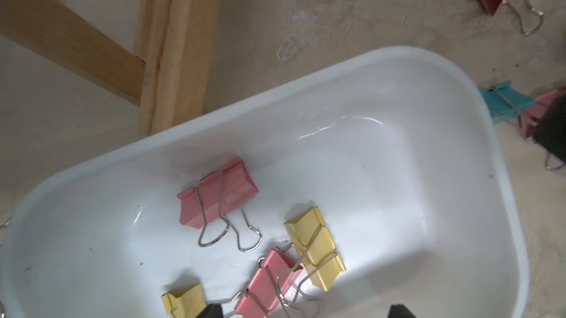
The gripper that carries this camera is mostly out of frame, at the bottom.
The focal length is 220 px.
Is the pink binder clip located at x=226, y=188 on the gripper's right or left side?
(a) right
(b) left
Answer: (b) left
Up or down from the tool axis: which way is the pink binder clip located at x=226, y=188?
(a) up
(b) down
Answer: (a) up
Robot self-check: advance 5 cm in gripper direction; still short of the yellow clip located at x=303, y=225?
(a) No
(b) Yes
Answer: (b) Yes
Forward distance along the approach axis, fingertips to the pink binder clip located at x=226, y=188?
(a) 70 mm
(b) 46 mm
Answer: (a) 70 mm
